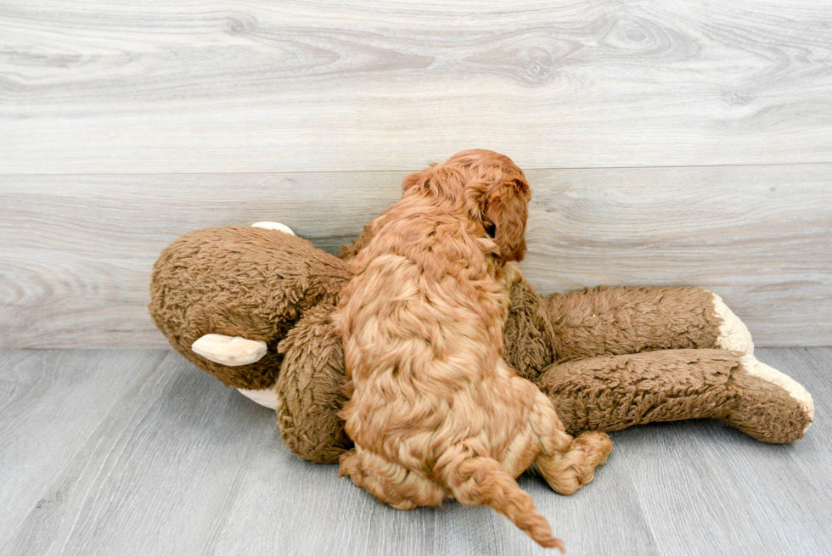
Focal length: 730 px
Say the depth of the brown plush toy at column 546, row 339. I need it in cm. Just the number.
72.3
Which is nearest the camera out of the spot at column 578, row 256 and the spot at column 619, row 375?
spot at column 619, row 375
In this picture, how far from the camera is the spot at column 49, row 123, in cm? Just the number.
76.9
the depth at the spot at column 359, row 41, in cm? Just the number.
71.8
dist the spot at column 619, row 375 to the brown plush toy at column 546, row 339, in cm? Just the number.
7.9
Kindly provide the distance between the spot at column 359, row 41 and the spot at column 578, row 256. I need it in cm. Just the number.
32.7
